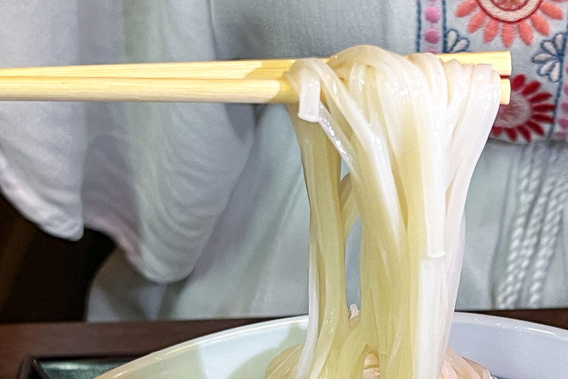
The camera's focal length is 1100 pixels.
Looking at the picture, what's the actual width of the braided white cord located at (x=520, y=218)? A rough figure will do.
5 millimetres

i need the depth for the braided white cord located at (x=520, y=218)
A rough figure will do.
415 millimetres

